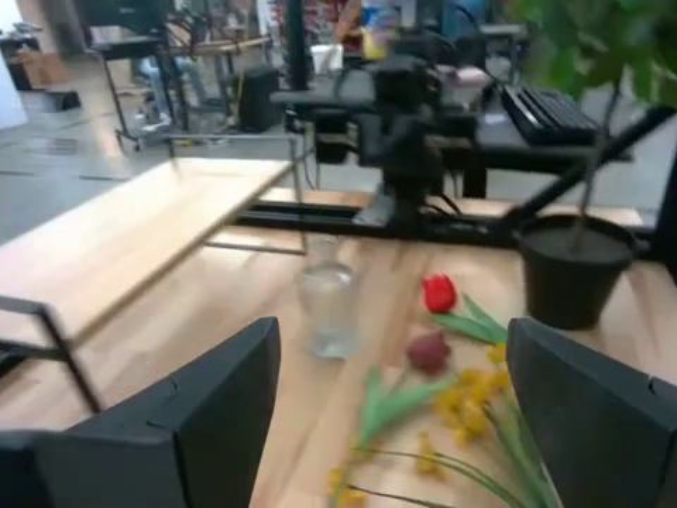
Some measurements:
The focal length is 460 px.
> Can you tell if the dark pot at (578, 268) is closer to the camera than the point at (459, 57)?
Yes.
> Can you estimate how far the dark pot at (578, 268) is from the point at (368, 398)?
Approx. 24.6 centimetres.
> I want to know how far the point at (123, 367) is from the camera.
Approx. 51.3 centimetres.
